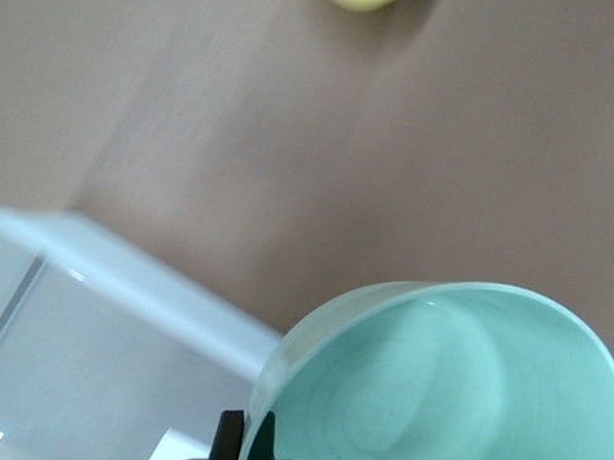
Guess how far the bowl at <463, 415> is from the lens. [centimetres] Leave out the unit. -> 19.1
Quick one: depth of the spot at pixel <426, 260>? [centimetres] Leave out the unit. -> 32.8
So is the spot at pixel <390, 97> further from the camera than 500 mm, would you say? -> No
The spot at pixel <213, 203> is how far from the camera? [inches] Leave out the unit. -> 11.8
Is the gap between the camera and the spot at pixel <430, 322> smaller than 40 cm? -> Yes
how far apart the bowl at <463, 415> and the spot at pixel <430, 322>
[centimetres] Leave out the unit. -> 4.1
